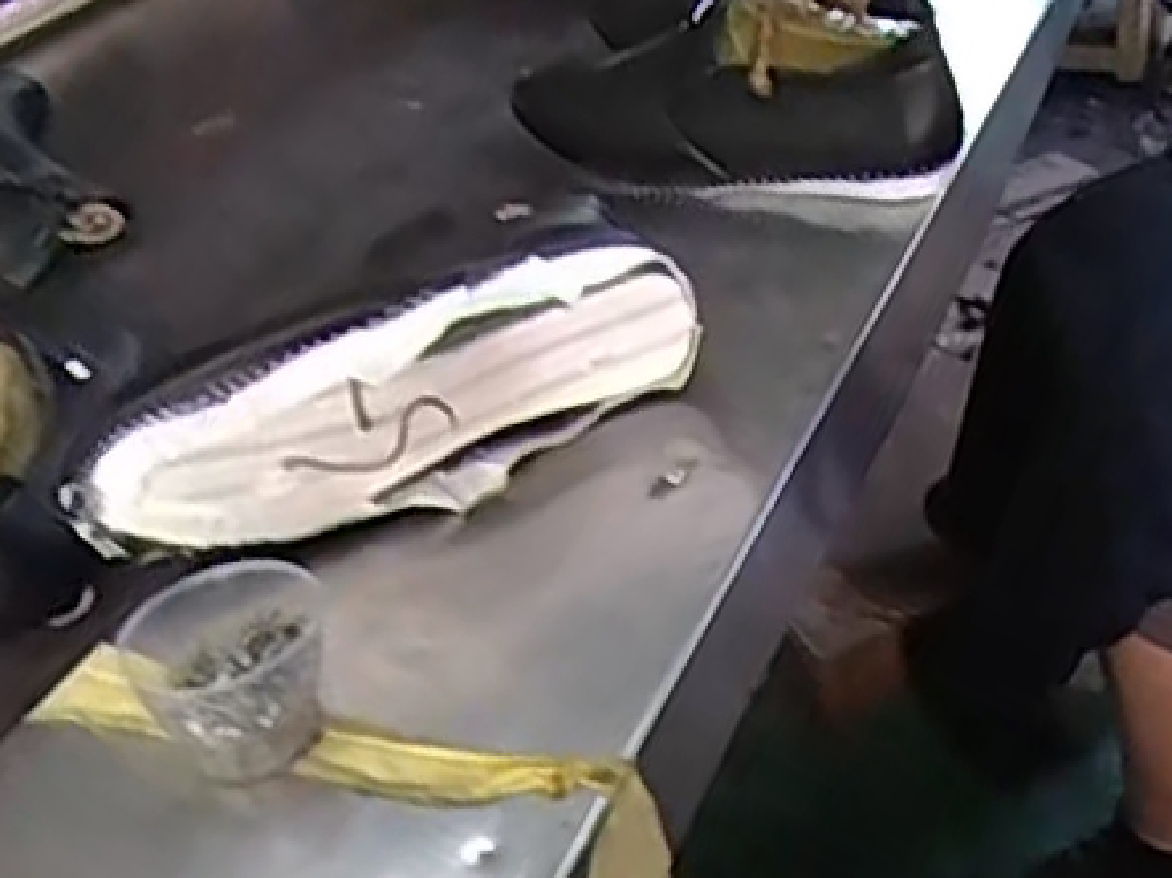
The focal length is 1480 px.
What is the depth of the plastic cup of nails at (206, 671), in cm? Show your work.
Edge pixels: (228, 562), (226, 784)
True span: about 7.4 cm
Apparent span = sqrt((228 - 226)^2 + (784 - 562)^2) = 222 px
Depth = focal length * true span / apparent span = 1480 * 7.4 / 222 = 49.3 cm
